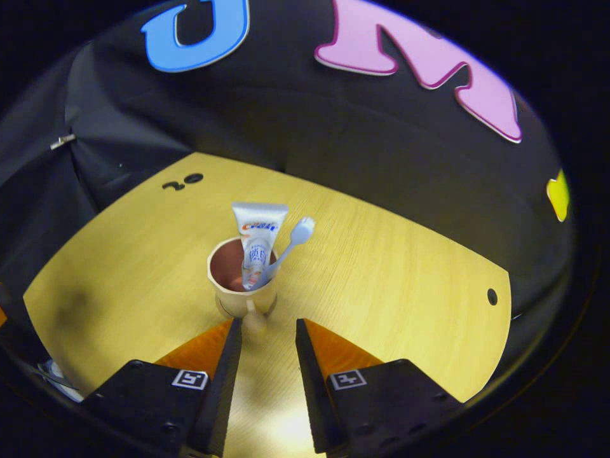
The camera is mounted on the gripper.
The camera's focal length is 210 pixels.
Prompt: What distance separates the spot at <131, 242> from the camera? Roughly is fine.
Response: 310 mm

Prompt: depth of the spot at <335, 115>
Roughly is fine.
Response: 297 mm

Prompt: How much distance separates the camera from the spot at <220, 320>? Roughly is fine.
Response: 247 mm

